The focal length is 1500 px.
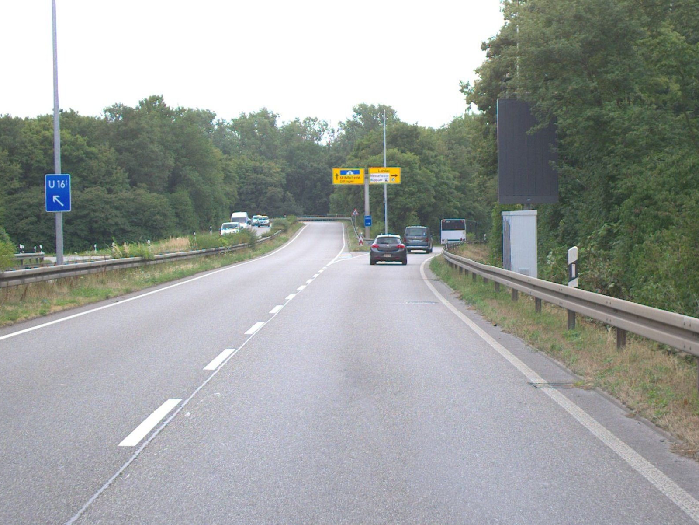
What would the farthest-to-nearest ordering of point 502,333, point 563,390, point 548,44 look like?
point 548,44 > point 502,333 > point 563,390

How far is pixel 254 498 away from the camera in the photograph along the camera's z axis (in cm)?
847

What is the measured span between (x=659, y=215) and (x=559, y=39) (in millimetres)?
7274

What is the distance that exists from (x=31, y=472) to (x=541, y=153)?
3409 centimetres

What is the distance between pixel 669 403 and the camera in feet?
40.2

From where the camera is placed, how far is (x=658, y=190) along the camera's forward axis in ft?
106

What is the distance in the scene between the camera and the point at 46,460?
9883mm

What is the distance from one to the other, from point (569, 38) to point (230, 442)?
28.4 meters

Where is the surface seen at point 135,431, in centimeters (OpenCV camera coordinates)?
(-160, 125, 1121)

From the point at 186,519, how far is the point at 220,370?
8.45 metres

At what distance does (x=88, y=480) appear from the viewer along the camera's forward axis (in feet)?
30.0

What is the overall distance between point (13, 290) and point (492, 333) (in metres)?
11.0

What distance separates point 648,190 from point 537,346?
598 inches

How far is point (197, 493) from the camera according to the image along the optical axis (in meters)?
8.66

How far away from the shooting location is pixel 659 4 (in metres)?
39.6

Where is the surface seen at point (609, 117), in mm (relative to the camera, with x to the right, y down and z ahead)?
(6575, -3628, 37762)

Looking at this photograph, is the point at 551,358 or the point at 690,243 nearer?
the point at 551,358

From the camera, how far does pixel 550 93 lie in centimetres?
3851

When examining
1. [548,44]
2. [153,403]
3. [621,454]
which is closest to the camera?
[621,454]

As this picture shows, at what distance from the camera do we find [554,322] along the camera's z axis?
2206 cm

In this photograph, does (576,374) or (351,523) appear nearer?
(351,523)

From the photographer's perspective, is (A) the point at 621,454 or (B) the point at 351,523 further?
(A) the point at 621,454

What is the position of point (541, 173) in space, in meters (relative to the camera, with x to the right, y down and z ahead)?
(5.42, -2.51, 42.26)
